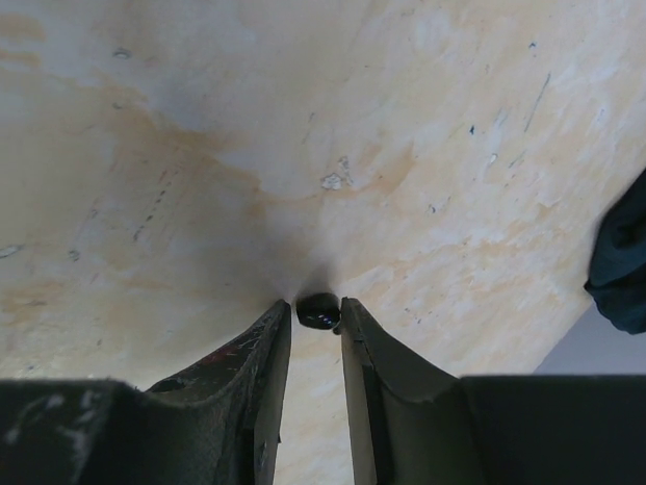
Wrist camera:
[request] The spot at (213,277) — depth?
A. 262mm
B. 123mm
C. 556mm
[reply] B.
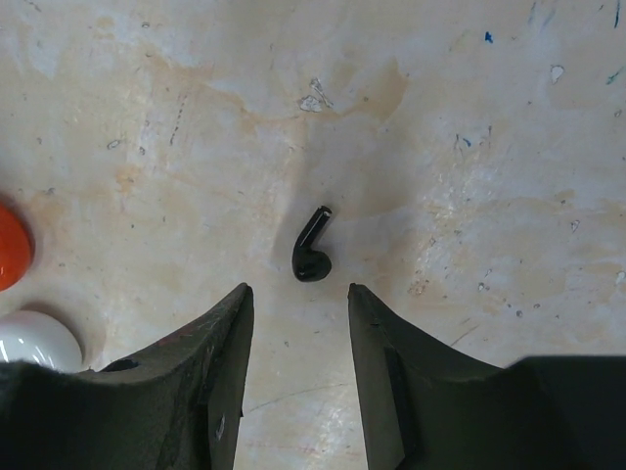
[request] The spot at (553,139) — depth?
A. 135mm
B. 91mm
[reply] A.
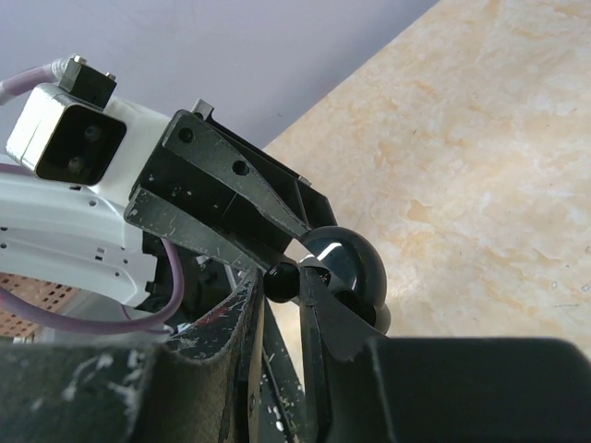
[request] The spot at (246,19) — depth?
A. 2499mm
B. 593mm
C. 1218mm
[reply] B.
